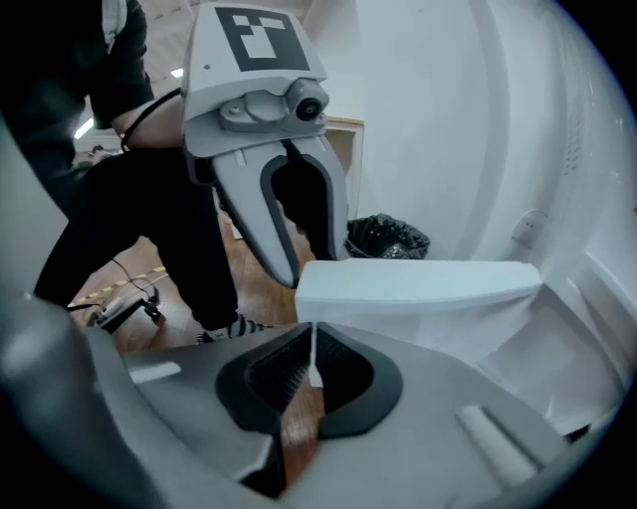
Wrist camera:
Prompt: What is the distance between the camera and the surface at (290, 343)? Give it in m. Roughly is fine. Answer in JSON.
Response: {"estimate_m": 0.08}

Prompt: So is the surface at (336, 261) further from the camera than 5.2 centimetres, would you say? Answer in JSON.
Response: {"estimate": true}

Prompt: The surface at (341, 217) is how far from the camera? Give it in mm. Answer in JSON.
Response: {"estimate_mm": 117}

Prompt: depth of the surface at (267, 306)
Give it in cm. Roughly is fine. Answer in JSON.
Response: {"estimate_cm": 51}

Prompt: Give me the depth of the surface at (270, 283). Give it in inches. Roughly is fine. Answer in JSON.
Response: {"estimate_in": 24}

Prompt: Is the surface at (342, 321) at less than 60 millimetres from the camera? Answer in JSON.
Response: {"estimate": false}

